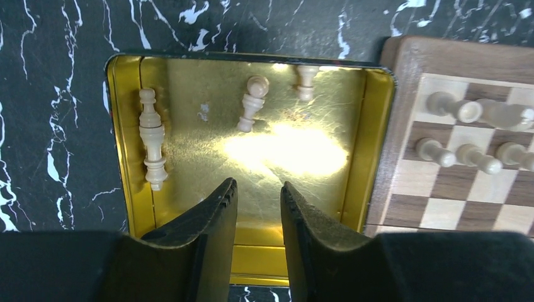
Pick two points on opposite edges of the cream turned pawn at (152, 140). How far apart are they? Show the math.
Physical size ~ 8.0 cm
Endpoints: (146, 89), (159, 190)
Size in the image = sqrt((159 - 146)**2 + (190 - 89)**2) = 102 px
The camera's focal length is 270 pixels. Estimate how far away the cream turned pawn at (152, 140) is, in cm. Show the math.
Distance from the camera = focal length * physical size / size in the image = 270 * 8.0 / 102 = 21.2 cm
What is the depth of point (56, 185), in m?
0.240
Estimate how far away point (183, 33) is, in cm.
19.6
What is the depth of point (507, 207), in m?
0.217
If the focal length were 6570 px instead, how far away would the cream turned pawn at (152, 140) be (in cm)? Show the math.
Distance from the camera = focal length * physical size / size in the image = 6570 * 8.0 / 102 = 515.3 cm
